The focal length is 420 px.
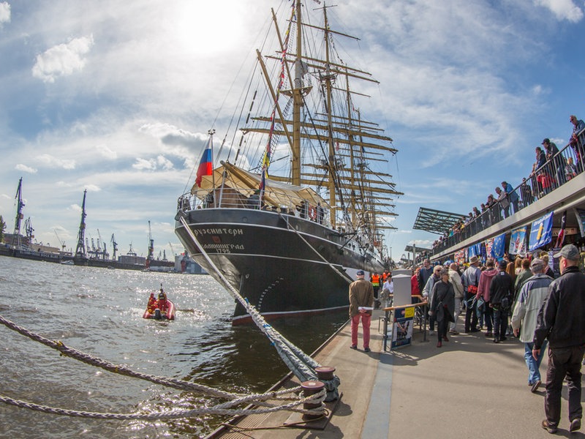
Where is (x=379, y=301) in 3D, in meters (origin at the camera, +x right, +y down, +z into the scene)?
(4.06, 3.81, 19.31)

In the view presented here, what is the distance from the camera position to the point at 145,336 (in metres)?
14.4

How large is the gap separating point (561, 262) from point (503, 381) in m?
2.29

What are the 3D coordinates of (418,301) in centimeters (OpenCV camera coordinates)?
(338, 218, 1104)

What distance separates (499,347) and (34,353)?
441 inches

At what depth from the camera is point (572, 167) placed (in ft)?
33.8

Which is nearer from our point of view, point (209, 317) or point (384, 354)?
point (384, 354)

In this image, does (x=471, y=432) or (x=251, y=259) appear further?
(x=251, y=259)

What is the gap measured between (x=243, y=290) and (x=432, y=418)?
42.4 ft

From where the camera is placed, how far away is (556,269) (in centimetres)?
1097

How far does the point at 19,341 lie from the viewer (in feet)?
40.1

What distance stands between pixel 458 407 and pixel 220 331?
41.2 ft

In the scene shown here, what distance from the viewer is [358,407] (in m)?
4.81

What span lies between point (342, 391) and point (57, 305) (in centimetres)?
2163

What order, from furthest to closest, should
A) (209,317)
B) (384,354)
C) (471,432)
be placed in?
(209,317) > (384,354) > (471,432)

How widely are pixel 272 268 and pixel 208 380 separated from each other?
7.95 meters

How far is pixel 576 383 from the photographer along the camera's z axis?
3850 millimetres

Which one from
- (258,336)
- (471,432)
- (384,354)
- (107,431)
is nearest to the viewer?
(471,432)

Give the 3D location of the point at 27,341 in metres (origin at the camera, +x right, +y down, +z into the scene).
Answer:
(-7.77, 3.58, 12.39)

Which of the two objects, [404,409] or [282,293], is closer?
[404,409]

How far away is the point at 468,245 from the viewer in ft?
76.4

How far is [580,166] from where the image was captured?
980 cm

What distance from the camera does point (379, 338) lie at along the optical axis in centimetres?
974
